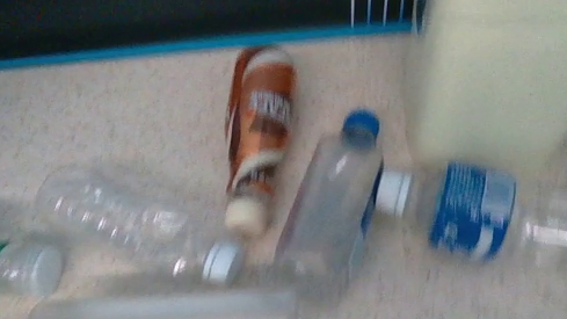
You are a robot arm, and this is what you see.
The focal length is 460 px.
Estimate the camera's range to the cream holder located at (517, 40). Use a full sentence.
=> In camera coordinates, the cream holder located at (517, 40) has a depth of 26cm.
Which one is farther, camera-wise: the blue-labelled bottle located at (494, 217) or the brown bottle located at (260, 132)? Use a full sentence.
=> Between the blue-labelled bottle located at (494, 217) and the brown bottle located at (260, 132), the more distant from the lens is the brown bottle.
Please work out how wide the brown bottle located at (260, 132) is. Use a full sentence.
=> The brown bottle located at (260, 132) measures 5cm across.
What's the distance from my viewpoint to the blue cap located at (362, 124)? Use a full sentence.
=> The blue cap located at (362, 124) is at a depth of 37cm.
